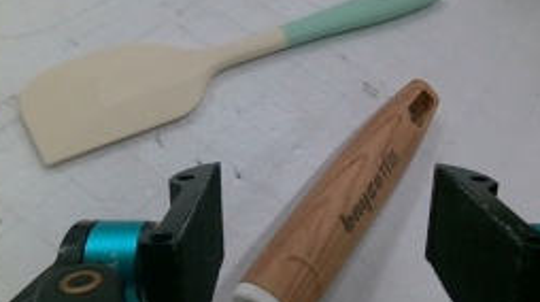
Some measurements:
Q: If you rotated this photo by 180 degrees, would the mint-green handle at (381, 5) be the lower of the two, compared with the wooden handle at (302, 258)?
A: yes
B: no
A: A
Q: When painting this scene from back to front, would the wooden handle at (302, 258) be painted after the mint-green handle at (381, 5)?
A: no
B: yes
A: B
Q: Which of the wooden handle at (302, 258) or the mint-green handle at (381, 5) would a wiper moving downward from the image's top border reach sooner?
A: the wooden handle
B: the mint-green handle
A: B
